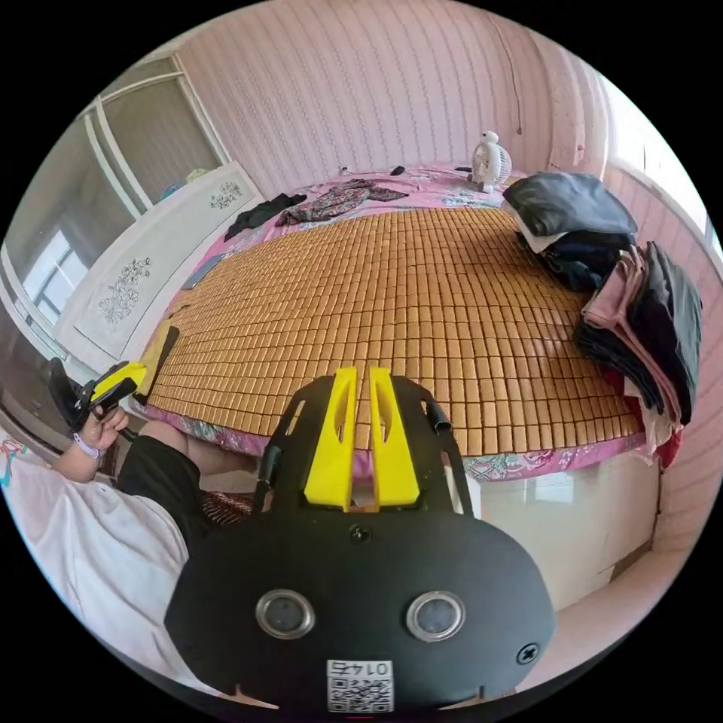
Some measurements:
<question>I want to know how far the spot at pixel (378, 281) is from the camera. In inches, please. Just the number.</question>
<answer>19.2</answer>
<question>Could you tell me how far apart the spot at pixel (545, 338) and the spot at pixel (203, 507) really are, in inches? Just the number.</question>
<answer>30.3</answer>
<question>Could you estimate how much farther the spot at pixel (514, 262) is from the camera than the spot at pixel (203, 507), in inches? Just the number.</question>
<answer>3.9</answer>
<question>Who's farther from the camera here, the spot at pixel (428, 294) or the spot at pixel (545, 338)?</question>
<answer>spot at pixel (428, 294)</answer>
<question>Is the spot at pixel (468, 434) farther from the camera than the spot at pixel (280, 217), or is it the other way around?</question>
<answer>spot at pixel (280, 217)</answer>
